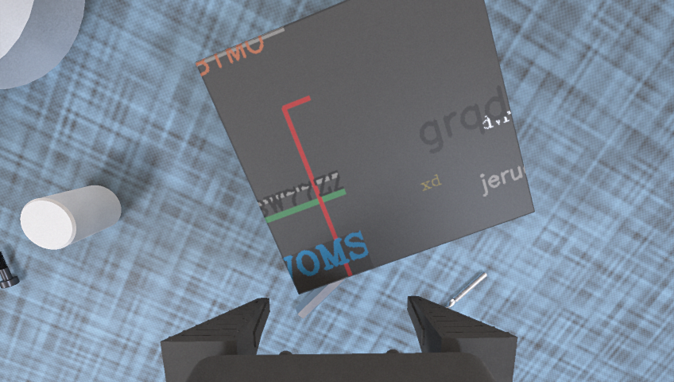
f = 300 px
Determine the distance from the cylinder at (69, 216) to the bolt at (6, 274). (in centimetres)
8.3 centimetres
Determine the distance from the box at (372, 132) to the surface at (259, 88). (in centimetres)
4.0 centimetres
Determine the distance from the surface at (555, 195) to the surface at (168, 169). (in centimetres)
21.7 centimetres
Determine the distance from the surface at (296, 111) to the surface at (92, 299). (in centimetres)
18.0 centimetres
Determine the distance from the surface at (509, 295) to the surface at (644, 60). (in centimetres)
14.5 centimetres
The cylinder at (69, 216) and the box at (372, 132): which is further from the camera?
the cylinder
